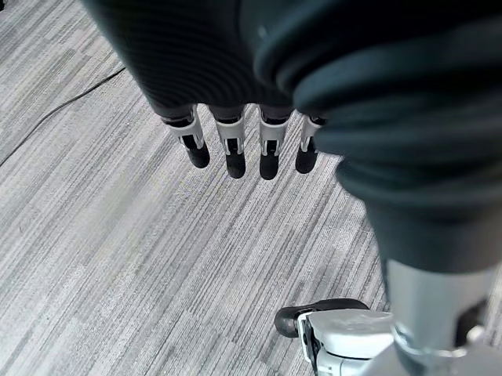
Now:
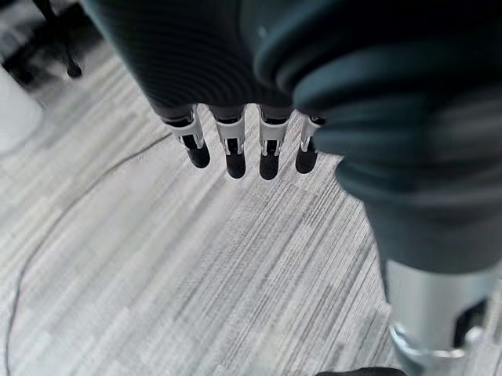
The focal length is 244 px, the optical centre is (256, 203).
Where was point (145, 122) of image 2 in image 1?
[85, 59]
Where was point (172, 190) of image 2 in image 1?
[124, 139]
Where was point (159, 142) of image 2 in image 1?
[104, 83]
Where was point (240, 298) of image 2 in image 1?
[204, 248]
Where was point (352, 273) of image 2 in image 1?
[314, 217]
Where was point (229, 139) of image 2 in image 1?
on the gripper
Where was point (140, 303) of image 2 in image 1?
[97, 259]
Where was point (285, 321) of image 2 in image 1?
[249, 265]
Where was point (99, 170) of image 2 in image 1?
[33, 117]
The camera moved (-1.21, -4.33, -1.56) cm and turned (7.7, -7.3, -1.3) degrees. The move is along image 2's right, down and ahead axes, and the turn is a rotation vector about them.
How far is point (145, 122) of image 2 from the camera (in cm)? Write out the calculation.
Match in image 1: (85, 59)
Lens distortion: small
Corrected for the turn = (85, 59) rotated by (-7.7, 7.3, 1.3) degrees = (139, 106)
Shift in y = 106 - 122 = -16 px
Pixels from centre = 106 - 203 = -97 px
Depth = (focal length * move down - pixels from centre * move ahead) / shift = (244 * (-4.33) - (-97) * (-1.56)) / (-16) = (-1056.52 - 151.32) / (-16) = -1207.84 / (-16) = 75.5 cm
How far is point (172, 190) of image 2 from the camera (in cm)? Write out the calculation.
Match in image 1: (124, 139)
Lens distortion: small
Corrected for the turn = (124, 139) rotated by (-7.7, 7.3, 1.3) degrees = (165, 173)
Shift in y = 173 - 190 = -17 px
Pixels from centre = 173 - 203 = -30 px
Depth = (focal length * move down - pixels from centre * move ahead) / shift = (244 * (-4.33) - (-30) * (-1.56)) / (-17) = (-1056.52 - 46.8) / (-17) = -1103.32 / (-17) = 64.9 cm
